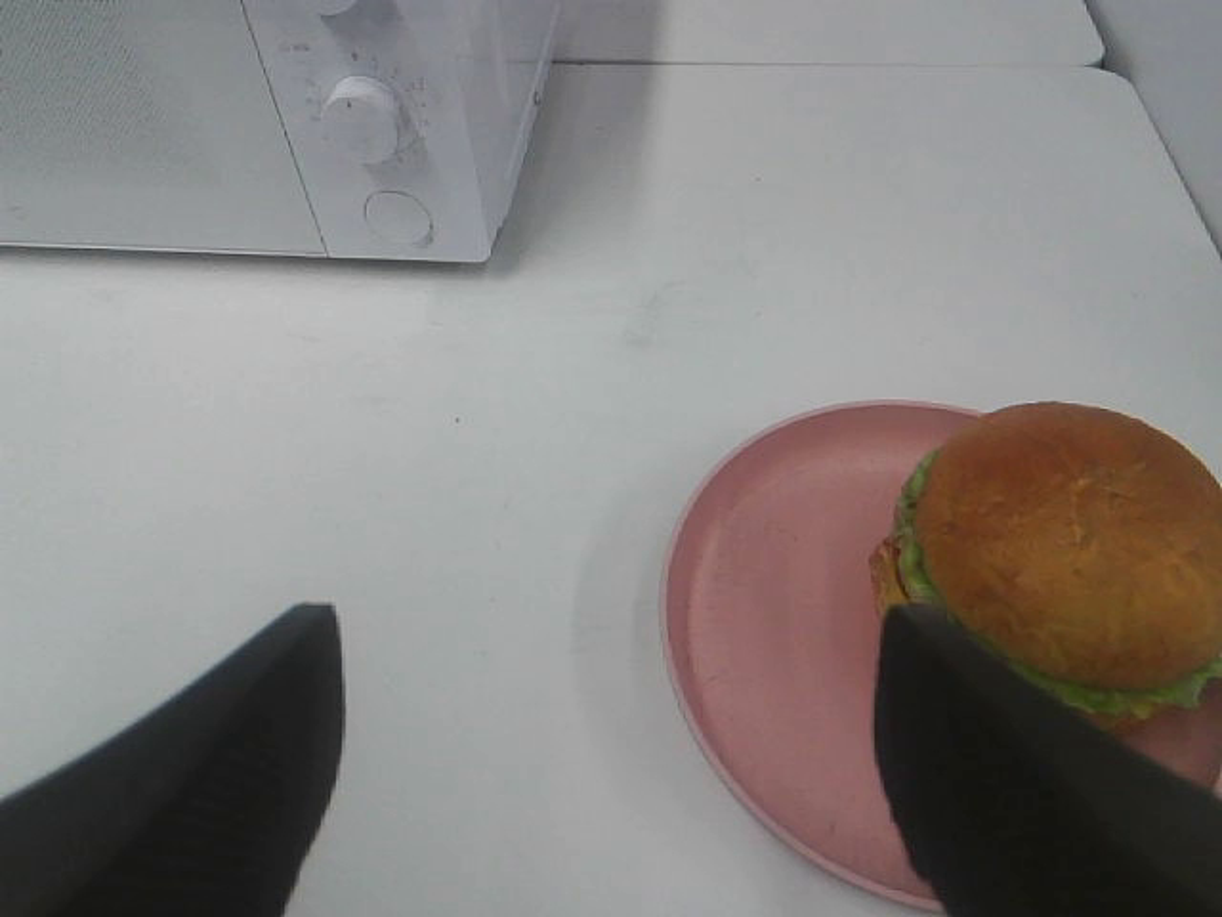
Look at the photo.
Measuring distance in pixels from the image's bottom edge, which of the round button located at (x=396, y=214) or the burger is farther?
the round button
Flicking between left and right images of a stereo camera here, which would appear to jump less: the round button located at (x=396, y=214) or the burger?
the round button
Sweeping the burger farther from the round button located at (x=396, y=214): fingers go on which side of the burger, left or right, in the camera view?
left
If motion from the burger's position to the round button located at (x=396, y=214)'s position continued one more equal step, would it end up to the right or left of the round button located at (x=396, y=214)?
left
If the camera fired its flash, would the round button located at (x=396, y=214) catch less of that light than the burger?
yes
